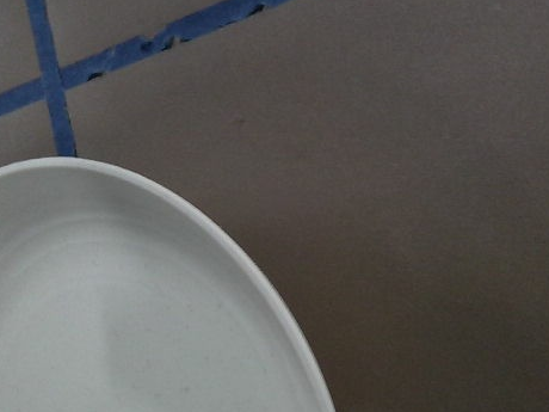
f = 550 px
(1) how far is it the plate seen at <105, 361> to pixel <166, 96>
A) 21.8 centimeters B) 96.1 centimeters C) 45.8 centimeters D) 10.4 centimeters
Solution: D)
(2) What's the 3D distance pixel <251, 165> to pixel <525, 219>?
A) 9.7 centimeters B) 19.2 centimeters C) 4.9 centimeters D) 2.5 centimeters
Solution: A)
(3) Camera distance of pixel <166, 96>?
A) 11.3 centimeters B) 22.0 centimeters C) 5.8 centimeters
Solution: B)
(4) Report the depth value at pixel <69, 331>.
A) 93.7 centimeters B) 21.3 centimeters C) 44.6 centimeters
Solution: B)
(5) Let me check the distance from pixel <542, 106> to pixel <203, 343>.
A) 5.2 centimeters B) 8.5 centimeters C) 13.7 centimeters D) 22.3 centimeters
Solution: C)
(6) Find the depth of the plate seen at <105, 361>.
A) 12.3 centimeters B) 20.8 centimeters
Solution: B)
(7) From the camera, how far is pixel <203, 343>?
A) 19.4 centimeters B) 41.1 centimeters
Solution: A)
